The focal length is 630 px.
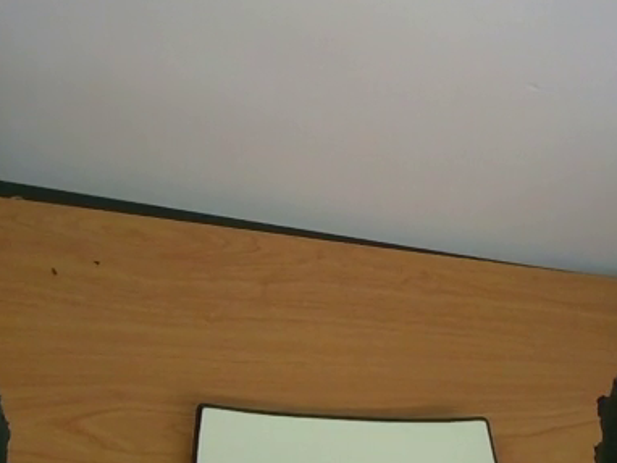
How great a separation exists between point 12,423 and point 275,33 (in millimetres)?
328

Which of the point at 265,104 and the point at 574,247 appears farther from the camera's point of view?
the point at 574,247

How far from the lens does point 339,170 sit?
57.4cm

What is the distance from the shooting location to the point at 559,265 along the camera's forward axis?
68.1 cm

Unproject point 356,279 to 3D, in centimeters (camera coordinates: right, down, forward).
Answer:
(4.3, 4.3, 58.0)

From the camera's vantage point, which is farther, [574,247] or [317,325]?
[574,247]

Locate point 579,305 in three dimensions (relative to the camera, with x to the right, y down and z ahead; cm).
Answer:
(26.6, 7.2, 63.4)

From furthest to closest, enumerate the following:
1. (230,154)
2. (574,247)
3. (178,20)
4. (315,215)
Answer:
(574,247), (315,215), (230,154), (178,20)

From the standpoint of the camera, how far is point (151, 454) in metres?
0.42

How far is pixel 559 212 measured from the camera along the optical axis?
624 mm

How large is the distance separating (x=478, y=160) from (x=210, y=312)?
272mm

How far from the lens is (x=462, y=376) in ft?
1.76

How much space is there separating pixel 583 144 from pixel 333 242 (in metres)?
0.24

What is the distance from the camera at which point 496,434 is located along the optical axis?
50.5 cm

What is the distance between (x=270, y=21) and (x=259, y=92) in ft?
0.21

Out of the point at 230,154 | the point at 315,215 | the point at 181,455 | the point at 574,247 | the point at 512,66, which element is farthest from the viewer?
the point at 574,247

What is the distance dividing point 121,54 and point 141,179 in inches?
5.16

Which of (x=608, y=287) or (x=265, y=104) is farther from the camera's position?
(x=608, y=287)

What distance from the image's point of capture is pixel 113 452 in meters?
0.42

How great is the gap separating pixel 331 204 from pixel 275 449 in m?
0.24

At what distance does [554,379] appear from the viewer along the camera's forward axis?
56.1cm

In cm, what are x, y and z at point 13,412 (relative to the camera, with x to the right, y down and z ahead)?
(-19.4, 11.9, 41.6)

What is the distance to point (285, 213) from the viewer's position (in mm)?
612
